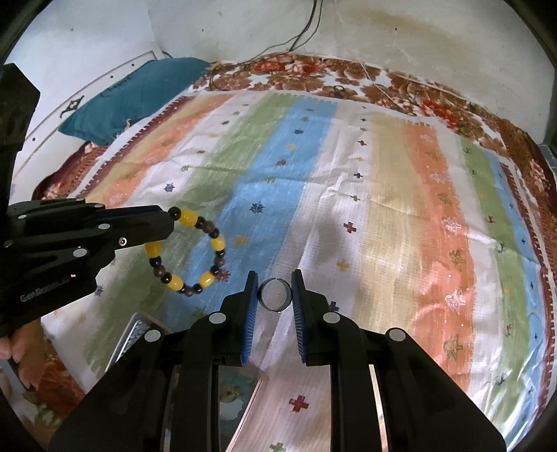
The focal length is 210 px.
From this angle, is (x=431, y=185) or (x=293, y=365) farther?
(x=431, y=185)

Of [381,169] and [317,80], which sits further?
[317,80]

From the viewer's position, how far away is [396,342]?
61 millimetres

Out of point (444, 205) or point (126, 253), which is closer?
point (126, 253)

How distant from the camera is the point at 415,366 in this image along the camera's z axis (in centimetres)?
4.9

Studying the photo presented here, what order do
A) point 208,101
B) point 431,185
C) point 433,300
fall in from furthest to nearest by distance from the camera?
point 208,101 → point 431,185 → point 433,300

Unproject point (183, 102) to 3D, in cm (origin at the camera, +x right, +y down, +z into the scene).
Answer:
(-35.1, -46.3, 63.7)

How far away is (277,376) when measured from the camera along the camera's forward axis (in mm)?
185

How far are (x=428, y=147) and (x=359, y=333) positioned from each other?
0.54 meters

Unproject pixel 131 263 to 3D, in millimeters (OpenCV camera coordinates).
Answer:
(-222, 54, 267)

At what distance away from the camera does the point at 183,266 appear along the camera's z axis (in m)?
0.27

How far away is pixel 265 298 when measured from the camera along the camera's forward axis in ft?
0.37

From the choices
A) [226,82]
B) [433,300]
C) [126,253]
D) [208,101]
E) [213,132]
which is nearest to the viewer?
[433,300]

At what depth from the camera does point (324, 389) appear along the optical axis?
0.548 ft

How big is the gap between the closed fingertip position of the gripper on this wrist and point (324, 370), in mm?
132

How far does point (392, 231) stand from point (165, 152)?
496mm

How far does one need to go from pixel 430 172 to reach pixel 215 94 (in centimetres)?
72.0

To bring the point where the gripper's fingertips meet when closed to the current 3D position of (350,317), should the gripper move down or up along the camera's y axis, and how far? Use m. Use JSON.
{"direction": "down", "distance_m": 0.064}

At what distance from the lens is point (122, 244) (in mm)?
89

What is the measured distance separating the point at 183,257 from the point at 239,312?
0.23 metres

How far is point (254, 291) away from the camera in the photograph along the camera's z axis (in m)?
0.11

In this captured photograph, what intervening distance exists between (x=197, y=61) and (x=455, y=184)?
107.9 centimetres

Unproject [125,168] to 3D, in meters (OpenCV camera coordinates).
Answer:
(-0.385, -0.149, 0.425)

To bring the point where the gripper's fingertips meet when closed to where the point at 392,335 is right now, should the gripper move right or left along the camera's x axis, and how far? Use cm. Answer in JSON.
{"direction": "right", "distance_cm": 4.1}

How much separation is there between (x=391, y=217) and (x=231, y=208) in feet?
0.80

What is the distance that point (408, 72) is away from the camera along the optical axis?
0.56 metres

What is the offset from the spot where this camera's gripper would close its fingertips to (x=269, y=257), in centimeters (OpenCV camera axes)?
(-1.2, 0.2, 14.3)
